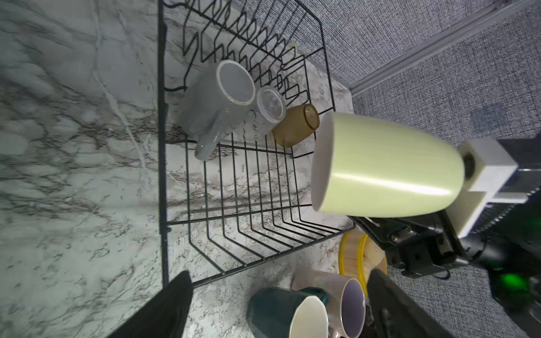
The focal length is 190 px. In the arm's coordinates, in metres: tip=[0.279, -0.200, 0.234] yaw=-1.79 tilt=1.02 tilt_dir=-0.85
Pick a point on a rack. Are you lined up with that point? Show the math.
Rack: at (234, 209)
Where the gripper would land if lowered straight down: (161, 250)
Gap right in the picture ≈ 0.102 m
Gap up in the picture ≈ 0.057 m
Picture right, in the arm's axes = (cos(yaw), sin(yaw)) = (cos(-1.79), sin(-1.79)) = (-0.217, -0.976)
Picture up, in the arm's axes = (-sin(yaw), cos(yaw)) = (0.976, -0.217)
Move = gap right × picture right + gap up × picture up = 0.102 × (-0.217, -0.976) + 0.057 × (0.976, -0.217) = (0.033, -0.112) m
Goal = tip + move = (0.279, -0.200) + (0.033, -0.112) = (0.312, -0.312) m
Distance to move = √(0.033² + (-0.112)²) = 0.117 m
Lined up (within 0.02 m)? 0.117 ≥ 0.02, so no
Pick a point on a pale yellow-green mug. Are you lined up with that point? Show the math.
Pale yellow-green mug: at (386, 170)
Where the gripper would land if lowered straight down: (161, 250)
Gap right in the picture ≈ 0.054 m
Gap up in the picture ≈ 0.055 m
Picture right, in the arm's axes = (cos(yaw), sin(yaw)) = (cos(-1.79), sin(-1.79)) = (-0.217, -0.976)
Picture up, in the arm's axes = (-sin(yaw), cos(yaw)) = (0.976, -0.217)
Move = gap right × picture right + gap up × picture up = 0.054 × (-0.217, -0.976) + 0.055 × (0.976, -0.217) = (0.042, -0.065) m
Goal = tip + move = (0.279, -0.200) + (0.042, -0.065) = (0.321, -0.265) m
Distance to move = √(0.042² + (-0.065)²) = 0.077 m
Lined up (within 0.02 m)? 0.077 ≥ 0.02, so no
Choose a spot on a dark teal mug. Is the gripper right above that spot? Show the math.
Dark teal mug: at (286, 313)
Where the gripper would land if lowered straight down: (161, 250)
Gap right in the picture ≈ 0.134 m
Gap up in the picture ≈ -0.076 m
Picture right, in the arm's axes = (cos(yaw), sin(yaw)) = (cos(-1.79), sin(-1.79)) = (-0.217, -0.976)
Picture up, in the arm's axes = (-sin(yaw), cos(yaw)) = (0.976, -0.217)
Move = gap right × picture right + gap up × picture up = 0.134 × (-0.217, -0.976) + (-0.076) × (0.976, -0.217) = (-0.103, -0.114) m
Goal = tip + move = (0.279, -0.200) + (-0.103, -0.114) = (0.176, -0.314) m
Distance to move = √((-0.103)² + (-0.114)²) = 0.154 m
Lined up (within 0.02 m)? 0.154 ≥ 0.02, so no
